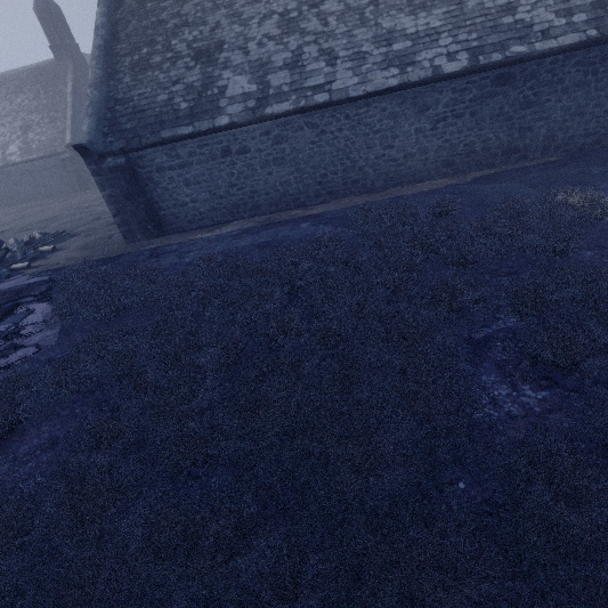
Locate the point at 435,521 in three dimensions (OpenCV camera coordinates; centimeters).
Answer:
(108, 179, 294)

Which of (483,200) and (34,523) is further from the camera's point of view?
(483,200)

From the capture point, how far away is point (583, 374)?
4.01 m

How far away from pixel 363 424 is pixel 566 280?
12.0 feet

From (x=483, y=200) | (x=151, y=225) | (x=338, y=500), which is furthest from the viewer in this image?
(x=151, y=225)

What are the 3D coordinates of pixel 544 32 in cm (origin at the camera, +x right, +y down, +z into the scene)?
(658, -740, 977)

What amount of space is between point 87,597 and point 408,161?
11997 mm

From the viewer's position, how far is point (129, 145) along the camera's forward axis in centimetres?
1155

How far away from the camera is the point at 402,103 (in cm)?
1062

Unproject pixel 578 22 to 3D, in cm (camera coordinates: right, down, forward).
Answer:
(745, -762, 964)

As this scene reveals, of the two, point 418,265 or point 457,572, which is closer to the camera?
point 457,572

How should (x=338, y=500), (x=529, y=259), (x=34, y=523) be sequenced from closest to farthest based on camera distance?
(x=338, y=500), (x=34, y=523), (x=529, y=259)

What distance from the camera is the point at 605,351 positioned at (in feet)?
12.8

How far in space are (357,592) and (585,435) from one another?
2.36 m

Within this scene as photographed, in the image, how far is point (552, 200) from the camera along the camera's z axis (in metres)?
7.43

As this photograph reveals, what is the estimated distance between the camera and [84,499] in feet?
11.7

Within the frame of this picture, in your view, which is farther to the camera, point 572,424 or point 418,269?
point 418,269

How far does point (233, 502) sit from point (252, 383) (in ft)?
5.17

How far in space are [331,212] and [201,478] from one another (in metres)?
8.70

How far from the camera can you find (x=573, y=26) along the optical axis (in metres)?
9.64

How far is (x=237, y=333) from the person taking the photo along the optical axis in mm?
5721

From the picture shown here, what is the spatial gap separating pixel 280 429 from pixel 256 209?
32.2 feet

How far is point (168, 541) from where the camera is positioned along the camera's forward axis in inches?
120
